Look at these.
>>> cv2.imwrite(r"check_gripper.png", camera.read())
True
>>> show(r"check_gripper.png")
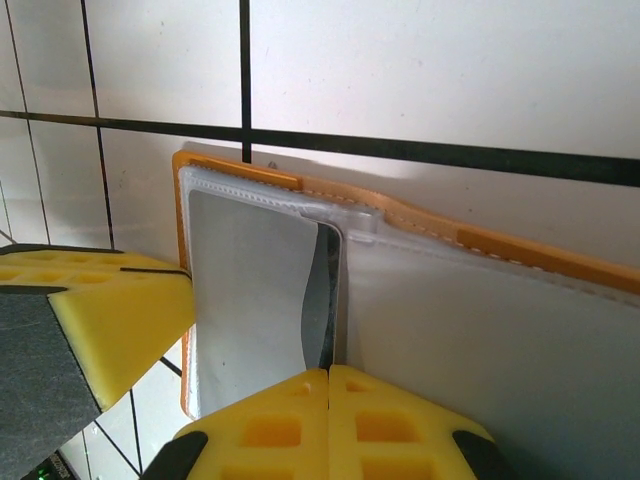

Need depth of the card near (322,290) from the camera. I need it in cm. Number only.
9.4
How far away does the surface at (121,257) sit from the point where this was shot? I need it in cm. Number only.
14.3
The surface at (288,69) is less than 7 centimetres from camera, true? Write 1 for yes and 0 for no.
0
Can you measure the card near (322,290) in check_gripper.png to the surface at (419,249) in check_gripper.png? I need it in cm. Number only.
2.6
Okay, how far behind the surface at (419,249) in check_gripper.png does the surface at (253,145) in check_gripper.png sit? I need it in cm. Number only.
2.7
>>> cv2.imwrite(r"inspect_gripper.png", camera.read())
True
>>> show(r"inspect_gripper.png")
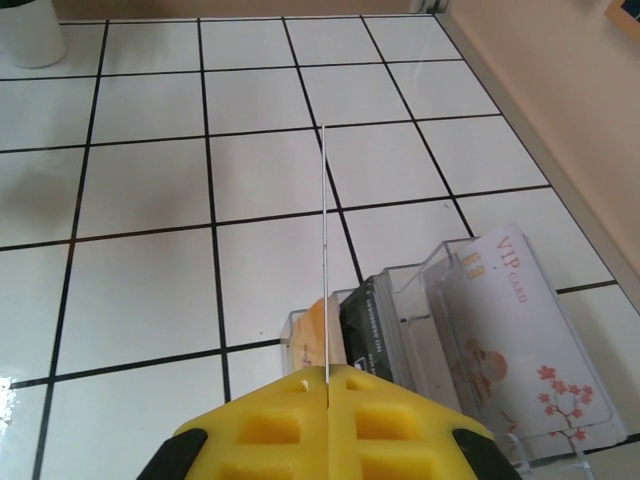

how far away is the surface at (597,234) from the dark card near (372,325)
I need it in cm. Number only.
25.3
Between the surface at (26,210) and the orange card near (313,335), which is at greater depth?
surface at (26,210)
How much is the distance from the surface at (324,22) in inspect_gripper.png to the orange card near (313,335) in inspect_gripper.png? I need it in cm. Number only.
41.9
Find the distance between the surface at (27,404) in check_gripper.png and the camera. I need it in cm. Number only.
10.2
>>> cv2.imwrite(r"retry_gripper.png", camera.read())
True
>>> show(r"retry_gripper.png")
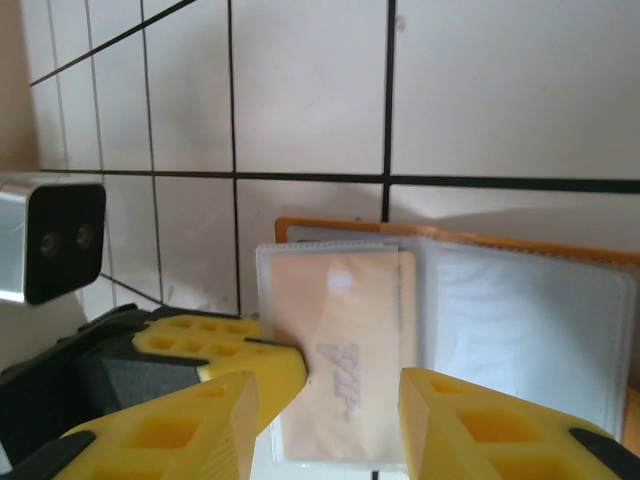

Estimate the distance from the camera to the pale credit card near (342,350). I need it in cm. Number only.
14.7
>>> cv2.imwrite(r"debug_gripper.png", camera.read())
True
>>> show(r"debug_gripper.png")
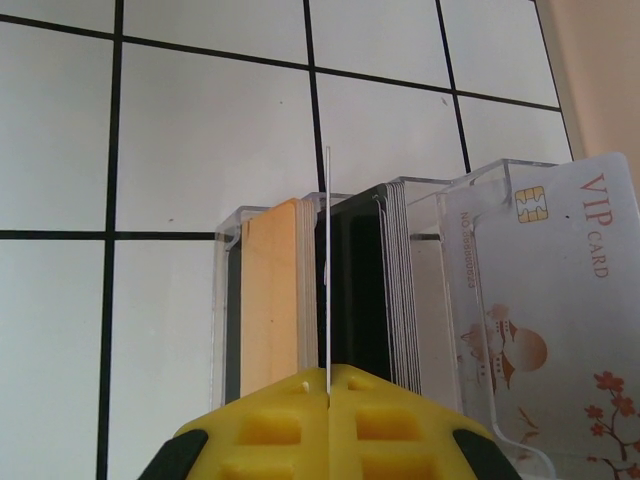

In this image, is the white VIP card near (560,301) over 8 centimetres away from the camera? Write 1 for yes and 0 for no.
1
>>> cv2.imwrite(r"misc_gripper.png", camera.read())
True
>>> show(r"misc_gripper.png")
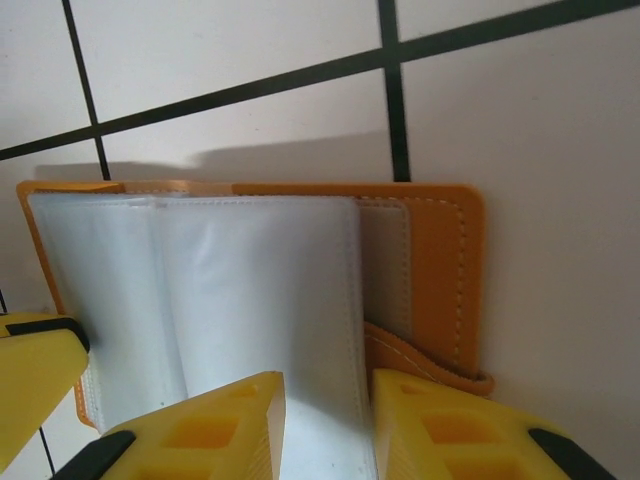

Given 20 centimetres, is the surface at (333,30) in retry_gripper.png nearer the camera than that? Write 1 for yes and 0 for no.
1
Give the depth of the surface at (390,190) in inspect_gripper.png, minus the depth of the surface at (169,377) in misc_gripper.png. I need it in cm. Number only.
20.8
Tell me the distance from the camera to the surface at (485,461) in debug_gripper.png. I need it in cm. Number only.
5.4
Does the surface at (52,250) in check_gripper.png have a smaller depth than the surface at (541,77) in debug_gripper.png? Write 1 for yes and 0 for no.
1
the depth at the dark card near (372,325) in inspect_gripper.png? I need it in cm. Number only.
19.2
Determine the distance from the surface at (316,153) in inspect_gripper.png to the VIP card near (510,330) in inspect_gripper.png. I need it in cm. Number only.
23.7
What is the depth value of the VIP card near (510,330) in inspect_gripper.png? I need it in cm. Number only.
16.6
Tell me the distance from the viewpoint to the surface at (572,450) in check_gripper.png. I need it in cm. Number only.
6.8
